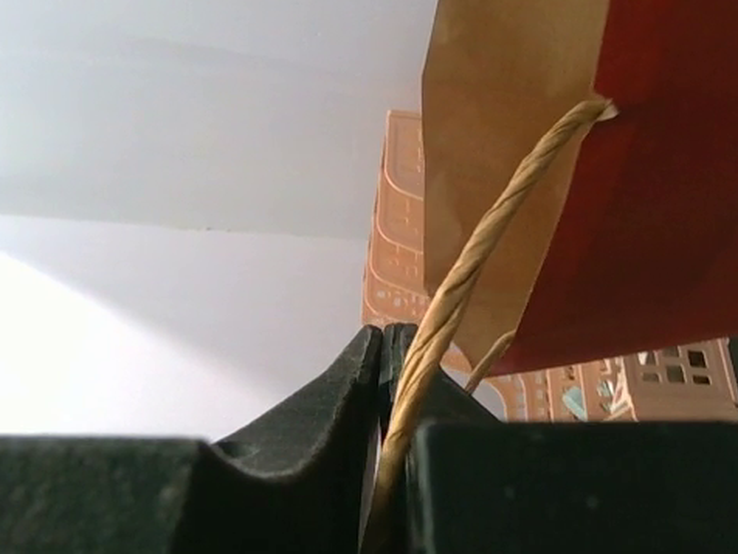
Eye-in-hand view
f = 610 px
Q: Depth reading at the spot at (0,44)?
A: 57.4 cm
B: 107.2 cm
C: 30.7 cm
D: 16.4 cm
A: A
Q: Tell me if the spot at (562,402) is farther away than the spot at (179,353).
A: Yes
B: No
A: B
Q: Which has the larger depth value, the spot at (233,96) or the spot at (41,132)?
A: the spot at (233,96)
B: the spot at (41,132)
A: B
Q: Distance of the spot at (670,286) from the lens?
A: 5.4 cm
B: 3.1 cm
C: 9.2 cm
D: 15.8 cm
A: D
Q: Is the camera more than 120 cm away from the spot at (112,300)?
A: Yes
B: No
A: B
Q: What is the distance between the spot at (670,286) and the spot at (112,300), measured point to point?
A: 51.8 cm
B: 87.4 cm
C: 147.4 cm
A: B
